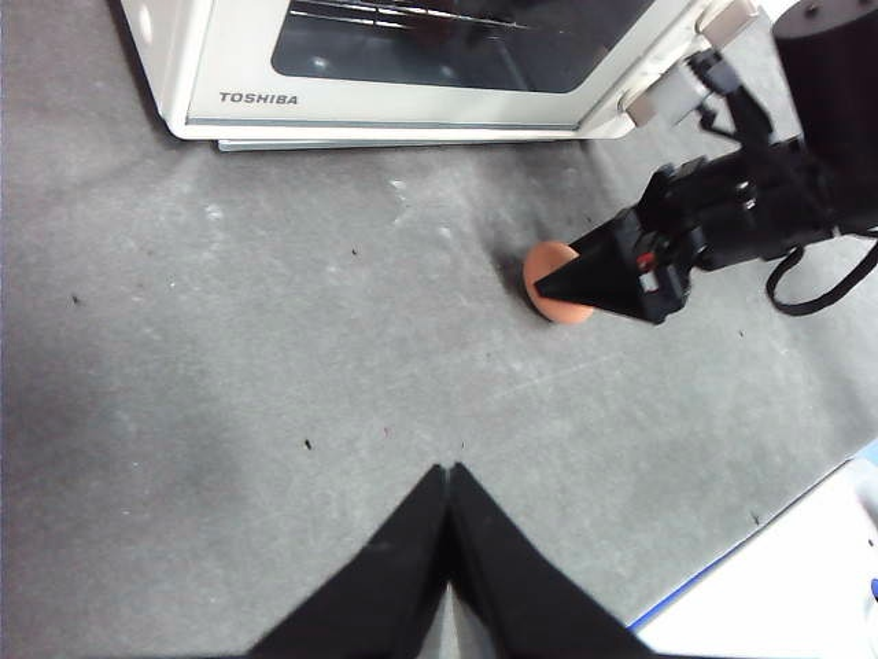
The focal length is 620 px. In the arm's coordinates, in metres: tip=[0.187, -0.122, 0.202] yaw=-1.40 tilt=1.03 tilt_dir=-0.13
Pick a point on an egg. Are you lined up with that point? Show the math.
Egg: pixel (538, 264)
Spot straight below the gripper: (260, 630)
Gap right in the picture ≈ 0.138 m
Gap up in the picture ≈ 0.225 m
Picture right, in the arm's axes = (cos(yaw), sin(yaw)) = (cos(-1.40), sin(-1.40)) = (0.170, -0.985)
Picture up, in the arm's axes = (-sin(yaw), cos(yaw)) = (0.985, 0.170)
Move = gap right * picture right + gap up * picture up = 0.138 * (0.170, -0.985) + 0.225 * (0.985, 0.170) = (0.245, -0.098) m
Goal = tip + move = (0.187, -0.122) + (0.245, -0.098) = (0.432, -0.220) m
Distance to move = sqrt(0.245^2 + (-0.098)^2) = 0.264 m
Lined up (within 0.02 m)? 0.264 >= 0.02, so no
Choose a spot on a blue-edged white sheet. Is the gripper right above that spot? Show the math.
Blue-edged white sheet: pixel (782, 578)
Spot straight below the gripper: (260, 630)
Gap right in the picture ≈ 0.341 m
Gap up in the picture ≈ 0.054 m
Picture right, in the arm's axes = (cos(yaw), sin(yaw)) = (cos(-1.40), sin(-1.40)) = (0.170, -0.985)
Picture up, in the arm's axes = (-sin(yaw), cos(yaw)) = (0.985, 0.170)
Move = gap right * picture right + gap up * picture up = 0.341 * (0.170, -0.985) + 0.054 * (0.985, 0.170) = (0.111, -0.327) m
Goal = tip + move = (0.187, -0.122) + (0.111, -0.327) = (0.298, -0.449) m
Distance to move = sqrt(0.111^2 + (-0.327)^2) = 0.345 m
Lined up (within 0.02 m)? 0.345 >= 0.02, so no
